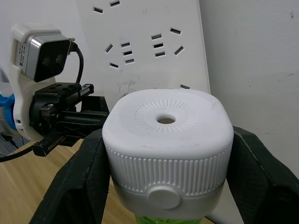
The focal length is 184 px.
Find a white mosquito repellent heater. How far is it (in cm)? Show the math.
Location: (167, 139)
Edges: (108, 156), (230, 156)
Apparent size = 230 - 108 = 122 px
Real size: about 4.9 cm
Depth = focal length * real size / apparent size = 184 * 4.9 / 122 = 7.4 cm
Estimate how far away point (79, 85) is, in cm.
19.1
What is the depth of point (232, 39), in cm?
14.3
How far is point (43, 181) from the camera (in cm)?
40.7
